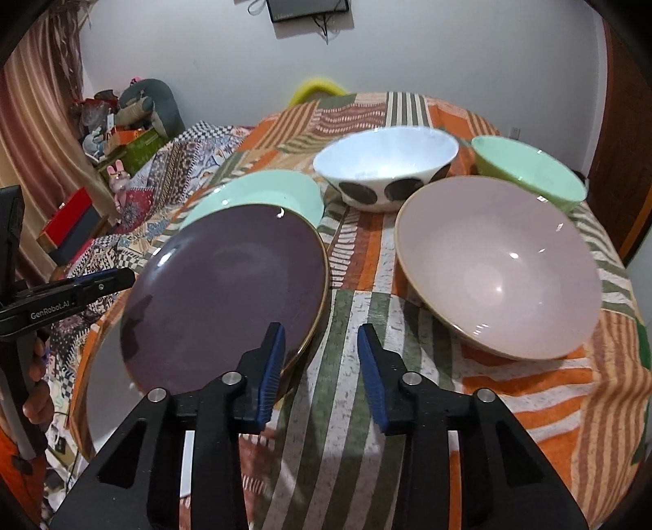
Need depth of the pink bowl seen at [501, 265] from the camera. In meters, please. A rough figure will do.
approximately 0.16 meters

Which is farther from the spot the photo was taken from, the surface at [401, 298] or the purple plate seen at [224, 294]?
the purple plate seen at [224, 294]

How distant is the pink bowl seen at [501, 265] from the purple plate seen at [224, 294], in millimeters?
approximately 222 millimeters

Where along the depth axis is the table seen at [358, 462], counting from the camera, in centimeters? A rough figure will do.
approximately 11 centimeters

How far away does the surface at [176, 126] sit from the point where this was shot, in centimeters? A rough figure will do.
approximately 120 centimeters

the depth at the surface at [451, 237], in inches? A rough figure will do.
approximately 7 inches

